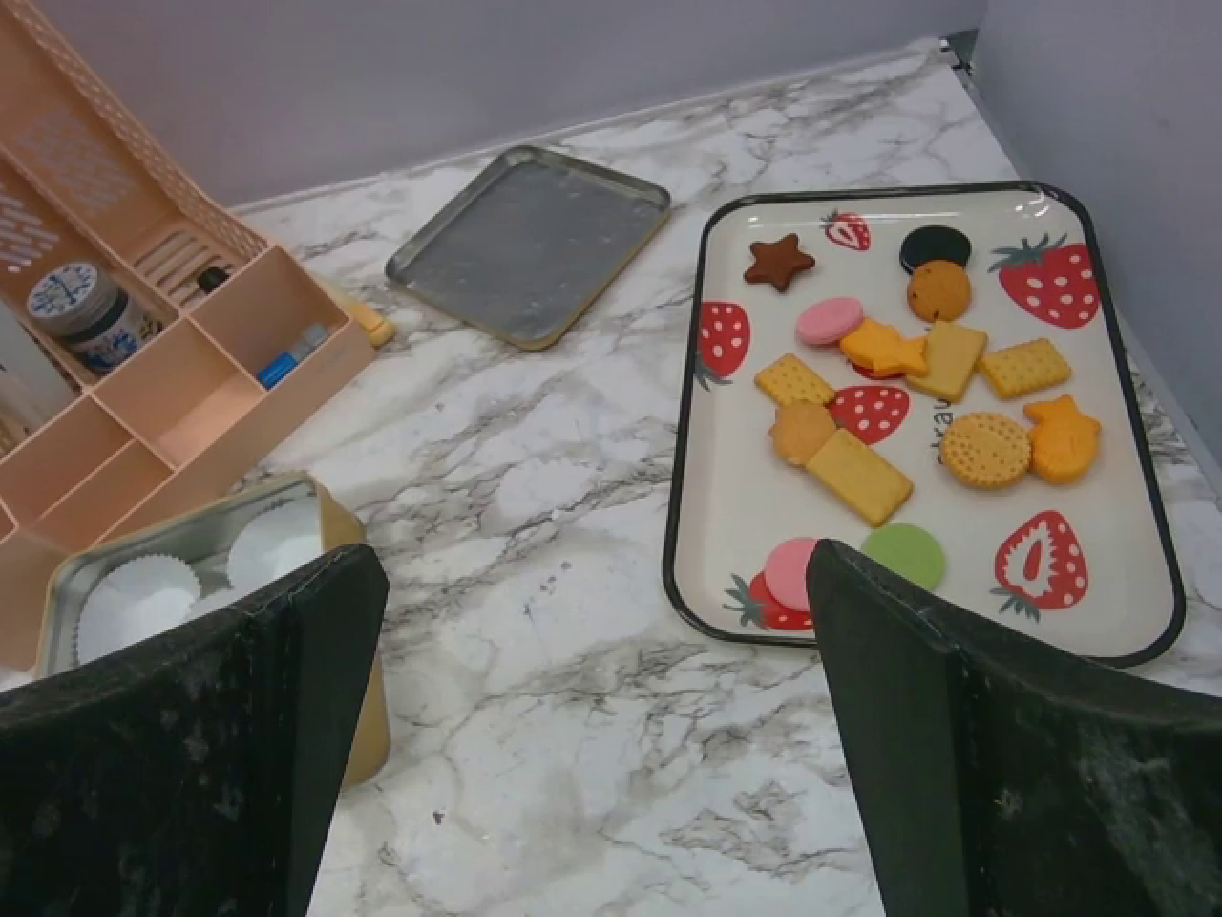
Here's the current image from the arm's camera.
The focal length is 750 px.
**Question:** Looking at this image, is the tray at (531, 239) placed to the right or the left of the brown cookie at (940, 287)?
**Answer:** Left

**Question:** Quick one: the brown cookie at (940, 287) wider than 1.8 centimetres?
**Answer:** Yes

